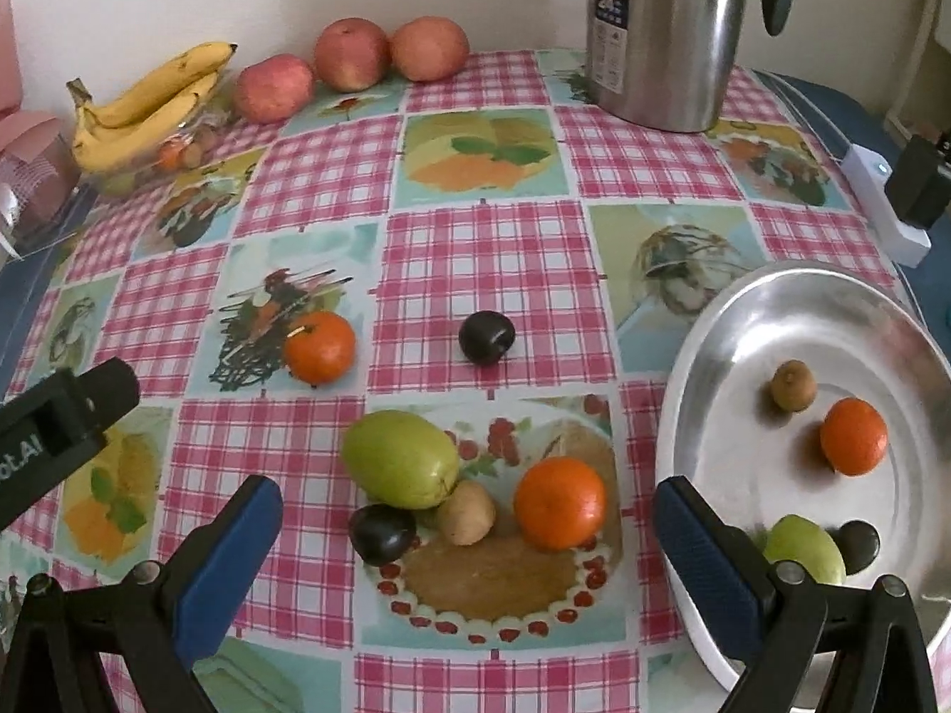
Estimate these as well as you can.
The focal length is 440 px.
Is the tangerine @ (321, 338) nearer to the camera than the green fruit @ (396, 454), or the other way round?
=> The green fruit is closer to the camera.
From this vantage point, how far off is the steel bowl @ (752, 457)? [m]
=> About 0.173 m from the camera.
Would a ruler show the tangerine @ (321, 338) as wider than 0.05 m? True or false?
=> false
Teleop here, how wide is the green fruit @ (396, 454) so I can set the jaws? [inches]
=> About 1.9 in.
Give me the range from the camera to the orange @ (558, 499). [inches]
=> Close to 6.0 in.
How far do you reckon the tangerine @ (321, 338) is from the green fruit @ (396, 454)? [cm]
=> Best guess: 7.3 cm.
